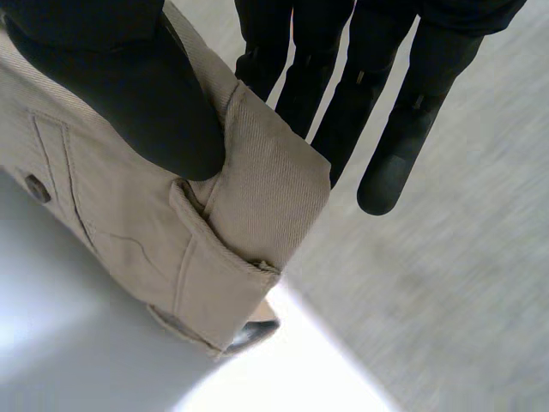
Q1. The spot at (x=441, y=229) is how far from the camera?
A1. approximately 50.4 cm

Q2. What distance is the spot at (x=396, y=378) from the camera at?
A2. approximately 53.3 cm

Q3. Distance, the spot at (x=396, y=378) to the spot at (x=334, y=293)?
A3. approximately 16.2 cm

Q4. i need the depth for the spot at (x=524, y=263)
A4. approximately 47.6 cm

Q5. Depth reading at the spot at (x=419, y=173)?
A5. approximately 50.9 cm

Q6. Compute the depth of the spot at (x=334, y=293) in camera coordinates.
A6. approximately 55.4 cm

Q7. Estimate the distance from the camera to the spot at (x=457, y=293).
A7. approximately 50.2 cm

